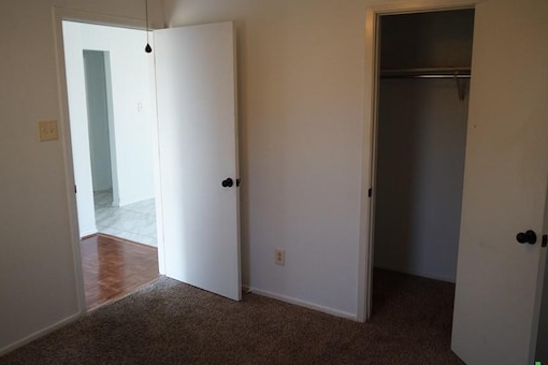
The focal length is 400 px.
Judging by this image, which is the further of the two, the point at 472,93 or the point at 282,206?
the point at 282,206

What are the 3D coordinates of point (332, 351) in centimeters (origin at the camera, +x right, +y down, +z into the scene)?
(35, 102, 246)

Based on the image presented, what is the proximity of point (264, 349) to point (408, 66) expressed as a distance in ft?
7.93

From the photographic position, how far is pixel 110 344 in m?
2.57

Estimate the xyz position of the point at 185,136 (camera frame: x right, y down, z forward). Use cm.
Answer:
(-68, -35, 308)

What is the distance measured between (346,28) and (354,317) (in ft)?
6.33

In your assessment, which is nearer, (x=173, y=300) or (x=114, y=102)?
(x=173, y=300)

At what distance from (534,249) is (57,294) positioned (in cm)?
282

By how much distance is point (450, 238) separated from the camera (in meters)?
3.30

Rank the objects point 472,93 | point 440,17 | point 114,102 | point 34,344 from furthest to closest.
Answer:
point 114,102, point 440,17, point 34,344, point 472,93

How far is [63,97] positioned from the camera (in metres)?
2.57

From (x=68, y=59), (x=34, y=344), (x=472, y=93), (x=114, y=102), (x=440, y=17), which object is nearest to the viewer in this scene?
(x=472, y=93)

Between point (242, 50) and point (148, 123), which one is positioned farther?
point (148, 123)

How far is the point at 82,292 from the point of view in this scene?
2878 mm

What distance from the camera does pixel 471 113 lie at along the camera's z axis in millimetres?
2104

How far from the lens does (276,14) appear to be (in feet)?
8.81

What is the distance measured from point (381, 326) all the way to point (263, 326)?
0.79 meters

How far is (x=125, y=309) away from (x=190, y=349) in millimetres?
752

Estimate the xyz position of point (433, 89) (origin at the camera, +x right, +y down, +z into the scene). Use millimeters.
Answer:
(1271, -741, 3136)

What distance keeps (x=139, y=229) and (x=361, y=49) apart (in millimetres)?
3393

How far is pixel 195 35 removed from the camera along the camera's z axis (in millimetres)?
2862

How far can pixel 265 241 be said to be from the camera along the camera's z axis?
309cm

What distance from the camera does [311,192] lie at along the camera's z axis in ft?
9.20
